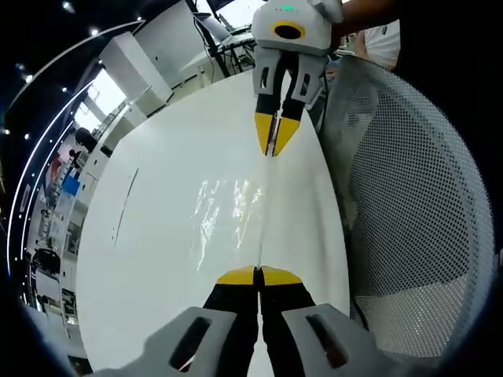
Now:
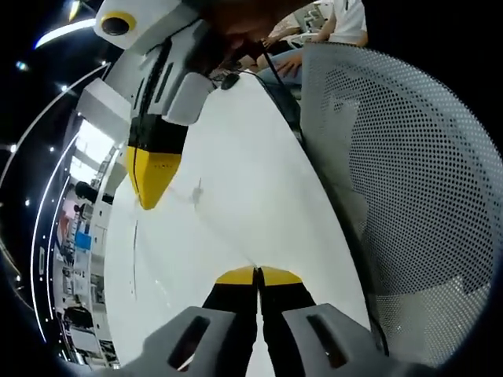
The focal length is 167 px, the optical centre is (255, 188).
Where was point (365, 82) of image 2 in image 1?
[382, 95]
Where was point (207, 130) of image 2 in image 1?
[231, 103]
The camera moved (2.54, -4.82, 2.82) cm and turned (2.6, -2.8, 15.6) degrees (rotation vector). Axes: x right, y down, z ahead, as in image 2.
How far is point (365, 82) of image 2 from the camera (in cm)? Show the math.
In image 1: (382, 95)
Lens distortion: too large to triangulate
Estimated depth: about 10.8 cm
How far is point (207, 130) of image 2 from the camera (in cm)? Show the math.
In image 1: (231, 103)
Lens distortion: too large to triangulate
Estimated depth: about 46.6 cm
